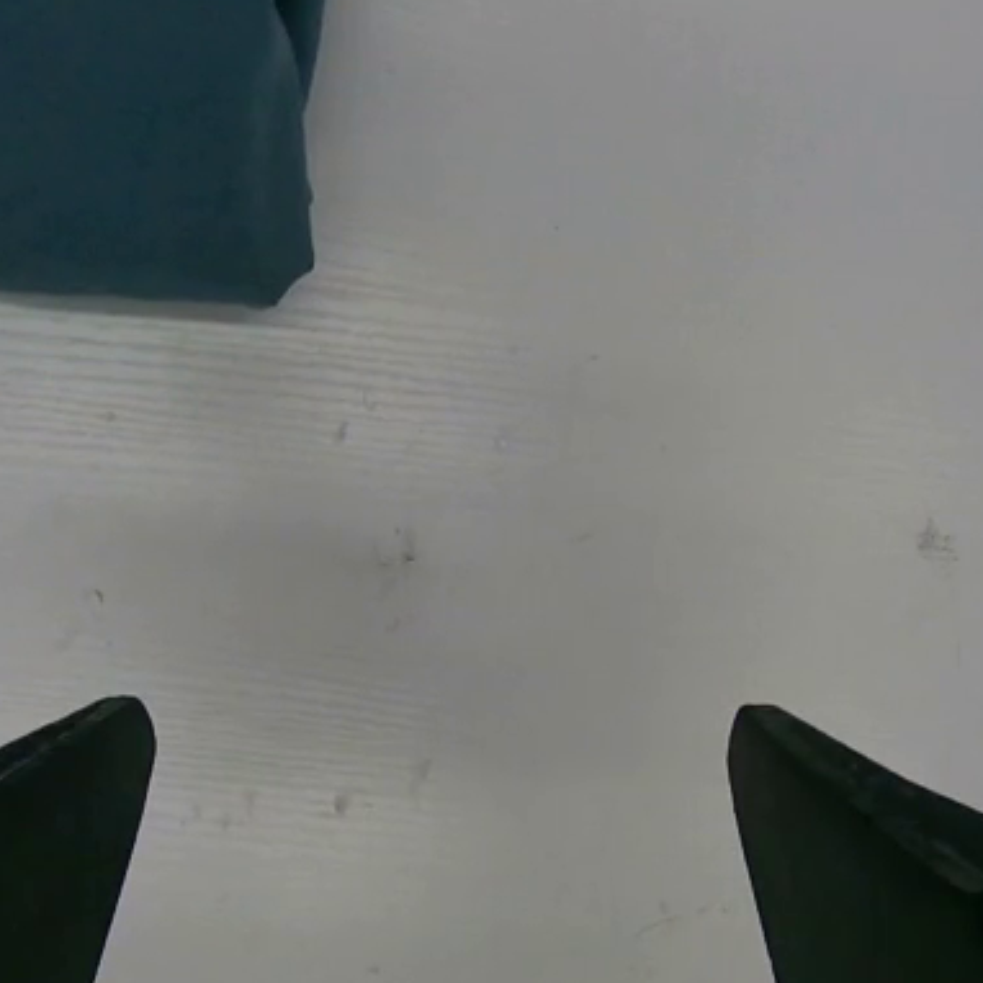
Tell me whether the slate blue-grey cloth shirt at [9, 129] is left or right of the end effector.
left
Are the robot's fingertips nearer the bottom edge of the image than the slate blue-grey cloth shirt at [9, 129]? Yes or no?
yes
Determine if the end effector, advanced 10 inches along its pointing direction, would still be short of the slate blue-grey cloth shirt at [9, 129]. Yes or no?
no
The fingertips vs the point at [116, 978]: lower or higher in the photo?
higher
